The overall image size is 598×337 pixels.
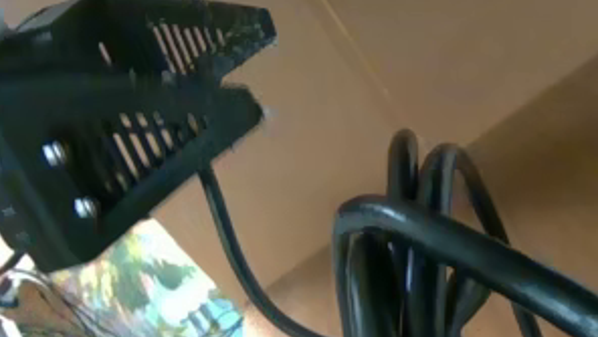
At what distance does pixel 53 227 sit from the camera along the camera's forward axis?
0.743 ft

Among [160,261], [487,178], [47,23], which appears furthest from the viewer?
[160,261]

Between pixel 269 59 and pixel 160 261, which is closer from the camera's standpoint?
pixel 269 59

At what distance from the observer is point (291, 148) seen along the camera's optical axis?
3.379ft

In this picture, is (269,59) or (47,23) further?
(269,59)

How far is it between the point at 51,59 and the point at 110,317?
8.428 feet

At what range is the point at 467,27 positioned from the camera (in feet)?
3.242

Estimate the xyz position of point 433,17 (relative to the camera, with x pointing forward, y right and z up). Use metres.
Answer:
(0.981, 0.206, 0.232)

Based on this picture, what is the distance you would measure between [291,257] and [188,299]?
5.615ft

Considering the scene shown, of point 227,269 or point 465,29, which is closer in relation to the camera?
point 465,29

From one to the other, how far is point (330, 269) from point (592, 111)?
17.95 inches

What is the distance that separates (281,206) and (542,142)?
1.363 feet

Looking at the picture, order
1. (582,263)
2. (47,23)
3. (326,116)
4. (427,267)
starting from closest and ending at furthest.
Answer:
1. (427,267)
2. (47,23)
3. (582,263)
4. (326,116)

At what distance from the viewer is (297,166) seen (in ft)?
3.414

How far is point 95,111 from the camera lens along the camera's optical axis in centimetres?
22.1

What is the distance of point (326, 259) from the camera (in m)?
1.048

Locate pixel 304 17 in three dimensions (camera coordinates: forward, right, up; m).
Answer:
(0.969, 0.010, 0.222)

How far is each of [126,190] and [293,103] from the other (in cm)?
78.4

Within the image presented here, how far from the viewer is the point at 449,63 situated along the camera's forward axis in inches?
39.53

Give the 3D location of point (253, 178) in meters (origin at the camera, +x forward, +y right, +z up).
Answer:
(1.039, -0.065, -0.015)

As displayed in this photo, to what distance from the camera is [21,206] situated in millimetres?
227

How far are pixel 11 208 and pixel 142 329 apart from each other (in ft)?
8.524

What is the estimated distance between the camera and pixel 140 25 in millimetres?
315
